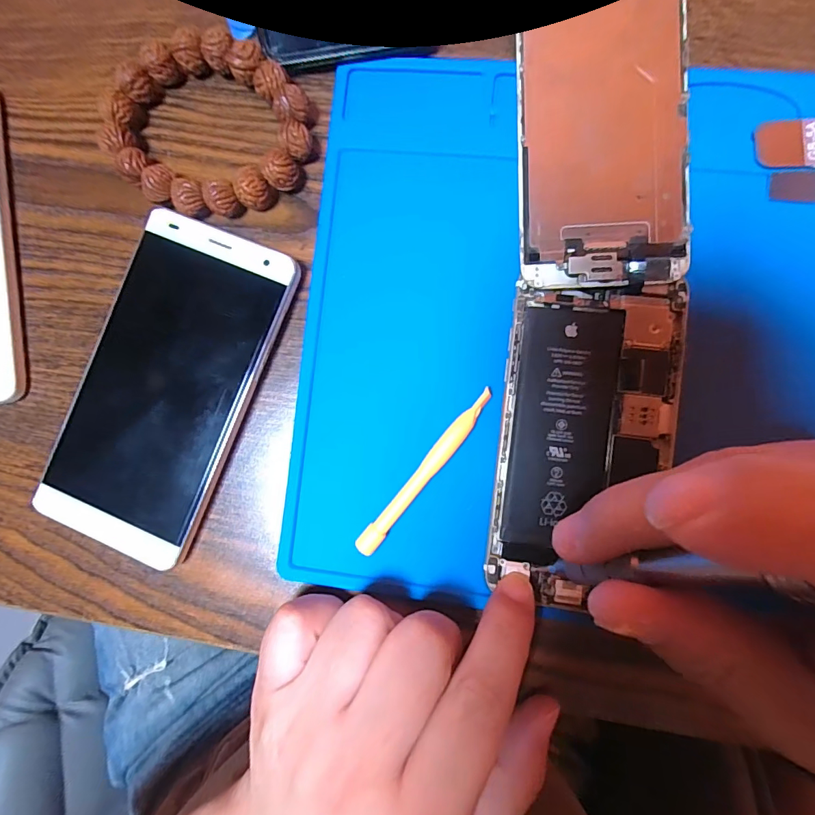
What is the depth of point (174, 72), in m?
0.181
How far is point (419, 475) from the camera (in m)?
0.174
